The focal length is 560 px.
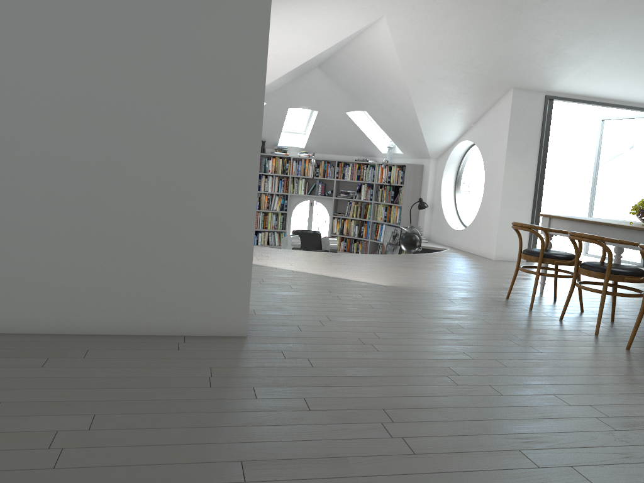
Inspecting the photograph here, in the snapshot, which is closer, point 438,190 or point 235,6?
point 235,6

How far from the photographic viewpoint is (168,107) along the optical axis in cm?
311

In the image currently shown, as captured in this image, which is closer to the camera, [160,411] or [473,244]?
[160,411]

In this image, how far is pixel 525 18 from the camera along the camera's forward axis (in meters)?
6.42

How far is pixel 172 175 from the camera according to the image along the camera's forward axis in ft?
10.3

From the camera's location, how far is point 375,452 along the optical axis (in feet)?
6.71

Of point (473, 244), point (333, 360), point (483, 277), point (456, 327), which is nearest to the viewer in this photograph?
point (333, 360)

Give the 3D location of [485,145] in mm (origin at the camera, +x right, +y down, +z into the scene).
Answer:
(2477, -1202, 8461)

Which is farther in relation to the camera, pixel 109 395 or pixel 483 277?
pixel 483 277

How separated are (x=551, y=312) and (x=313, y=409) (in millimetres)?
3108

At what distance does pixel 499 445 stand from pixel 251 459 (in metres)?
0.97

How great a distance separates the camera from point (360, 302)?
14.9ft

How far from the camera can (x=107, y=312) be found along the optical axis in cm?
315

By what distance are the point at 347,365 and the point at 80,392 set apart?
1.31 m

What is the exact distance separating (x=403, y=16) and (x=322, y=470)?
18.3 feet

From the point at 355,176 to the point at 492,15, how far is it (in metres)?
5.37

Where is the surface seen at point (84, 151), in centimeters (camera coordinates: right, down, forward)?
(-129, -40, 303)

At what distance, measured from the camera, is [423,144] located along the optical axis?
31.4 ft

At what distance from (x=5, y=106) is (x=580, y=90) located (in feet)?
24.4

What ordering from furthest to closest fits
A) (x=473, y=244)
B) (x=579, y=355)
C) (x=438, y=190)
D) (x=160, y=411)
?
(x=438, y=190), (x=473, y=244), (x=579, y=355), (x=160, y=411)

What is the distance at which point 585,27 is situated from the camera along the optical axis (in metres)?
6.60

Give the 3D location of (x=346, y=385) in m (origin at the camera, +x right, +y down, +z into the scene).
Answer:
(0.12, 0.77, 2.69)

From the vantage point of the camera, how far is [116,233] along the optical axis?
10.2 feet
